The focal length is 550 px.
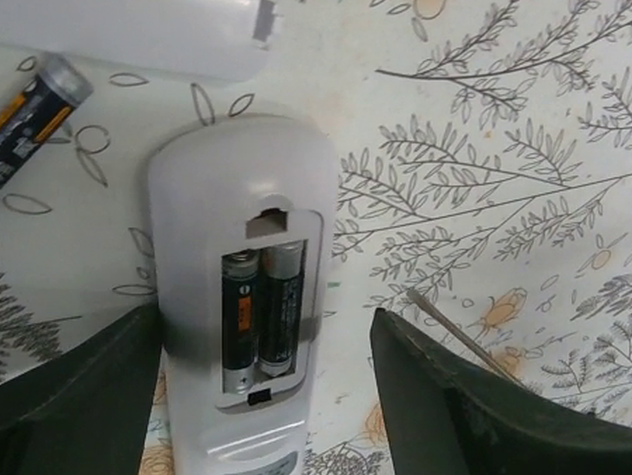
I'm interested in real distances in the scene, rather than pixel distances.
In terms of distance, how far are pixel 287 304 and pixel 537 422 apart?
72 millimetres

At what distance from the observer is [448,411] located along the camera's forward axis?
8.7cm

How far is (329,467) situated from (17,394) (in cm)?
16.7

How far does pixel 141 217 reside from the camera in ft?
0.427

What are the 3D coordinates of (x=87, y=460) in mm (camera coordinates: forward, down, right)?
(88, 37, -38)

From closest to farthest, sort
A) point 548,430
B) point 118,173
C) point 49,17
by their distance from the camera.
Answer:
1. point 548,430
2. point 49,17
3. point 118,173

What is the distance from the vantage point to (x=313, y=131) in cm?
12.8

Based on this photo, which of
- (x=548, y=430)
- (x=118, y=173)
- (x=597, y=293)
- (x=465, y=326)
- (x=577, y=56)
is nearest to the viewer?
(x=548, y=430)

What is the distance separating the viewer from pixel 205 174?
11.5 centimetres

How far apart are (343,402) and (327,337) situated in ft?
0.122

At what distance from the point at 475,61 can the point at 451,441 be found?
0.103m

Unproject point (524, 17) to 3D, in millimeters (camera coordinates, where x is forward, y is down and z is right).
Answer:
(150, -57, 54)

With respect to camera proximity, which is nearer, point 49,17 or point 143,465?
point 49,17

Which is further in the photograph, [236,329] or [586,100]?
[586,100]

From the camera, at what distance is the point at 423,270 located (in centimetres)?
18.5

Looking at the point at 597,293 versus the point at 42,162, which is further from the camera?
the point at 597,293

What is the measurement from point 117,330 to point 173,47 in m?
0.061

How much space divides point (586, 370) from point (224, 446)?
0.659 ft

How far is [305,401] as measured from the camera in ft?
0.530

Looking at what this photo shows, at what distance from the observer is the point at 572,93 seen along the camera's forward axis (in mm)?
172

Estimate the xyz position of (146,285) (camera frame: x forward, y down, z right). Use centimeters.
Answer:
(14.1, 1.3, -4.4)

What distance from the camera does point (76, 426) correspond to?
0.083 m

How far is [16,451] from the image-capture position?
0.206 feet
